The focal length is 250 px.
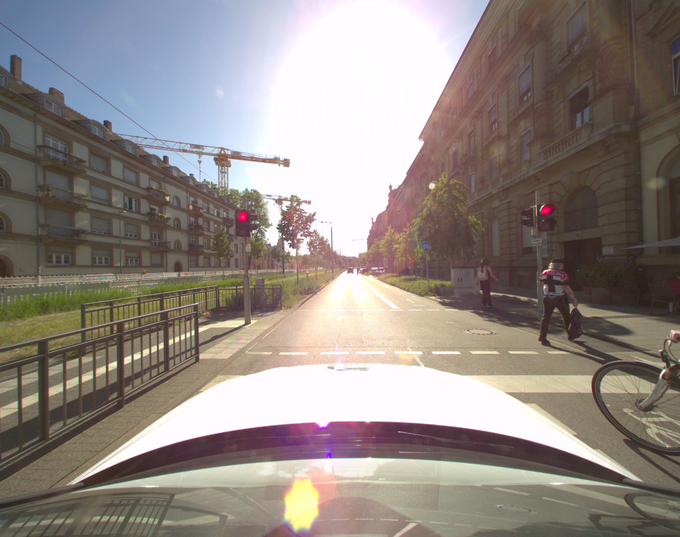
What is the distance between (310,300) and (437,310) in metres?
6.08

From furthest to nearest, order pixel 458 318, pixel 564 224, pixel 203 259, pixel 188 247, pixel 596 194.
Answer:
pixel 203 259, pixel 188 247, pixel 564 224, pixel 596 194, pixel 458 318

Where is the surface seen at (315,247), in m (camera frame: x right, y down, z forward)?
(-3.00, -1.97, 26.13)

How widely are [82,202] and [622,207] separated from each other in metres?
38.0

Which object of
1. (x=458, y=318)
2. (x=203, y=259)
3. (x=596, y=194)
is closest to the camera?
(x=458, y=318)

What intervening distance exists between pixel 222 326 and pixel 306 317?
2407 millimetres

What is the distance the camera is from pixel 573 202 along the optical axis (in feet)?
40.4

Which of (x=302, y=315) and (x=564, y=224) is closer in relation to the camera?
(x=302, y=315)

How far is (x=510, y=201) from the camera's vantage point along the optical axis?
16.5 meters

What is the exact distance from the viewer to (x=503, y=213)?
1702 cm

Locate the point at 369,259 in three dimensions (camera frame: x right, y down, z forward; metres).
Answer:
(6.54, -2.01, 66.80)

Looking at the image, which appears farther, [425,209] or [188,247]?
[188,247]

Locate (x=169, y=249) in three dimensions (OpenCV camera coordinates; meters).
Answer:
(-23.59, -2.31, 34.27)

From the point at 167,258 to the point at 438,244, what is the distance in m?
36.1

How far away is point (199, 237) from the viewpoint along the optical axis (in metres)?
42.5

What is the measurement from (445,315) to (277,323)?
5.32 m

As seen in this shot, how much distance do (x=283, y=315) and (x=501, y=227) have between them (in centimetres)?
1607

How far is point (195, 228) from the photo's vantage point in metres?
41.8

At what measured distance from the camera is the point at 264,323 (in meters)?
7.15

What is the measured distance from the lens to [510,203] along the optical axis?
16414 mm

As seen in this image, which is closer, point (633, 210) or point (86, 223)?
point (633, 210)

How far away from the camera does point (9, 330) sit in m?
7.33

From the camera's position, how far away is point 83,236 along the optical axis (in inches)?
945
